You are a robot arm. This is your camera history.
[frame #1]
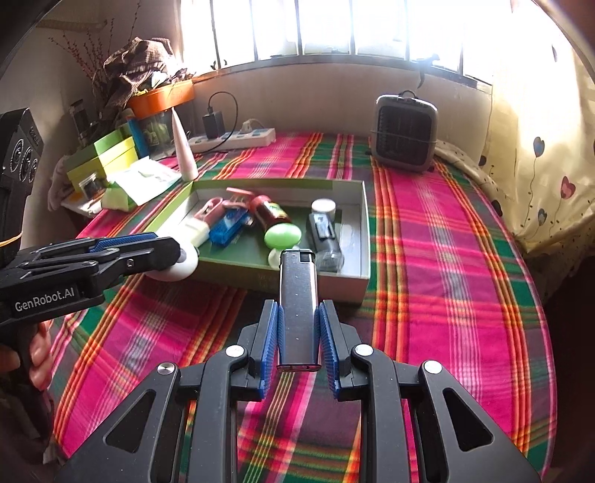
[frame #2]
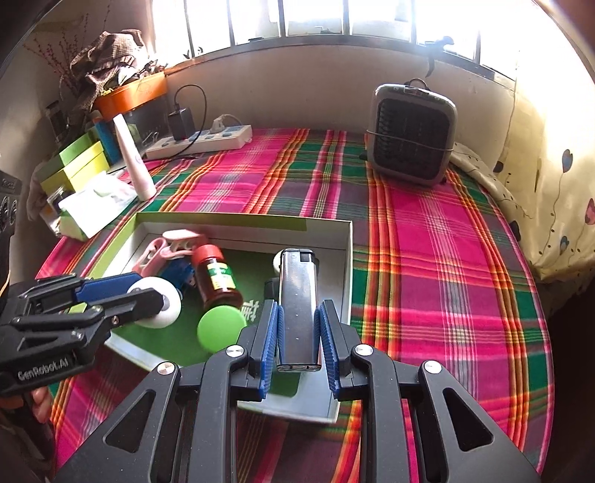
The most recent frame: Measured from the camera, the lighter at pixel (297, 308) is 118 millimetres away.
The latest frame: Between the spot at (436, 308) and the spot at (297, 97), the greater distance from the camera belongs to the spot at (297, 97).
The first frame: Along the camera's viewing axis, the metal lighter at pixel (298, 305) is 119 millimetres out.
